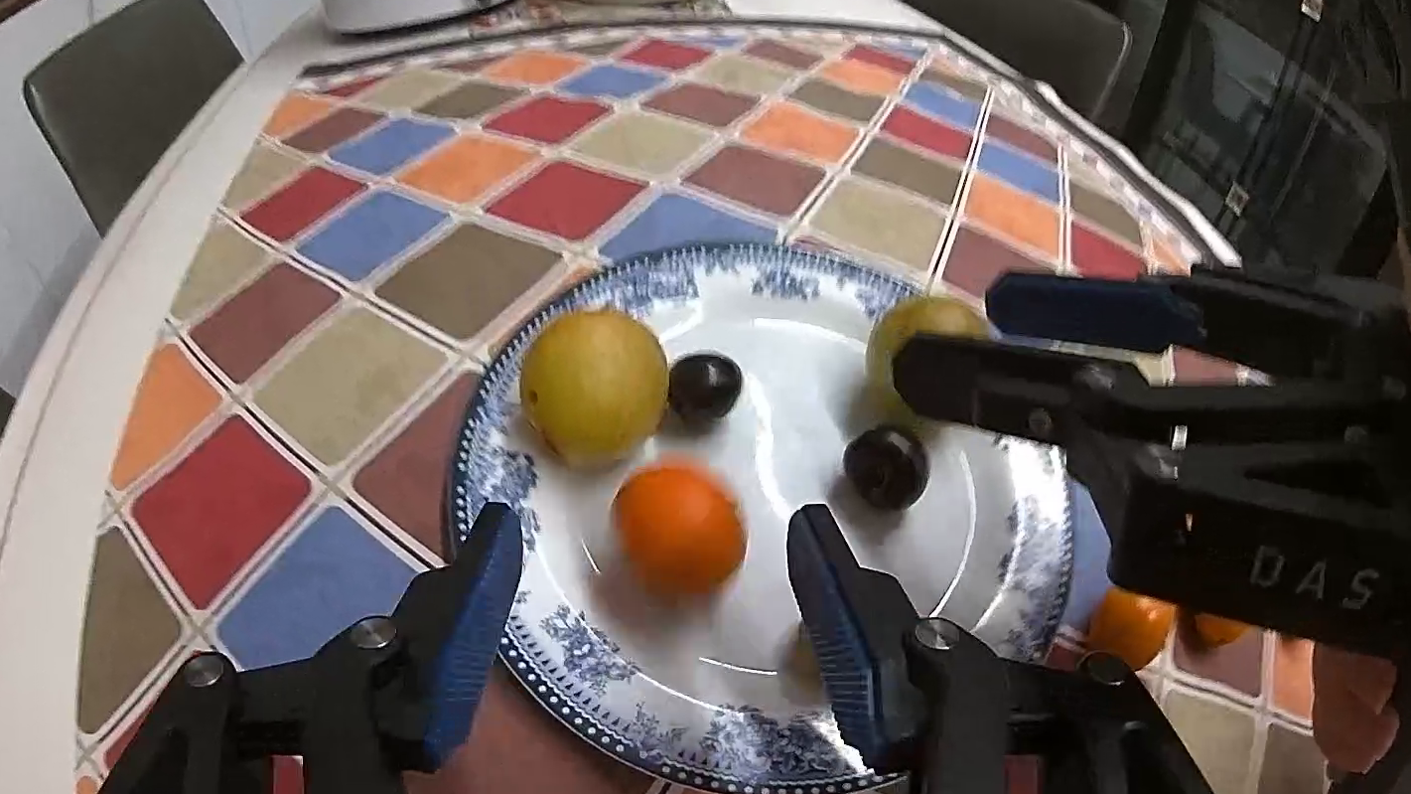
teleop here, will the orange near <680, 528> fit between the pads at 10 mm open?
Answer: no
Compute the depth of the blue-and-white plate near <697, 694> in camera coordinates. Give it in mm.
Answer: 146 mm
how far away is the orange near <680, 528> from the camera in this shot
Give it in mm.
Answer: 149 mm
